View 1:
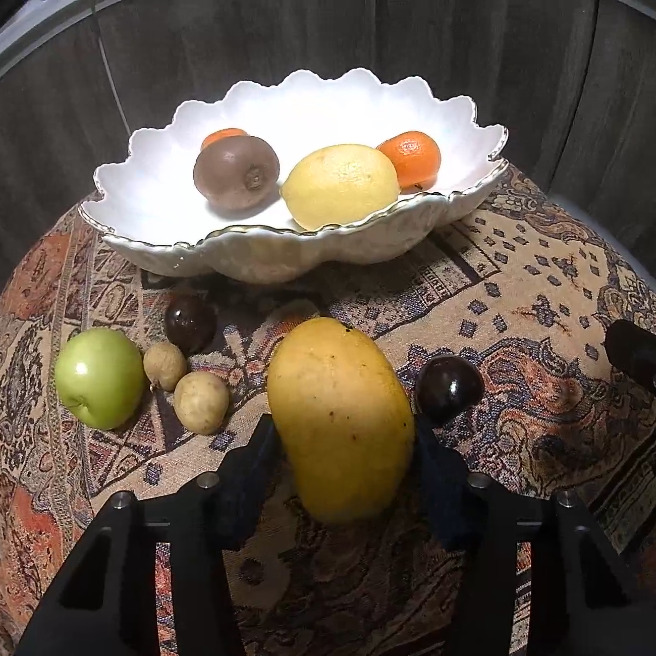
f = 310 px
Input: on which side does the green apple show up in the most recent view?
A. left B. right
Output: A
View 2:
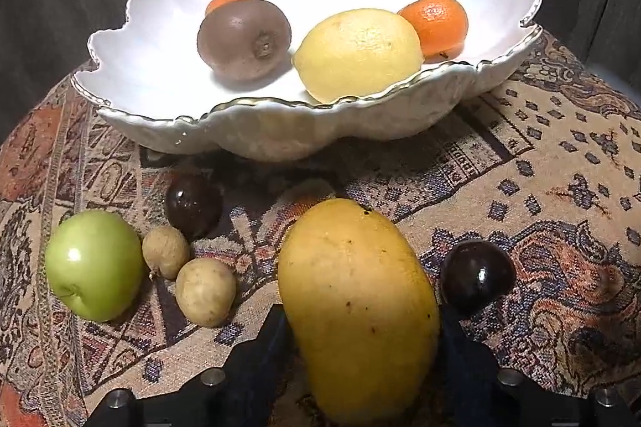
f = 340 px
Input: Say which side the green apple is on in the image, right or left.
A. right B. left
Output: B
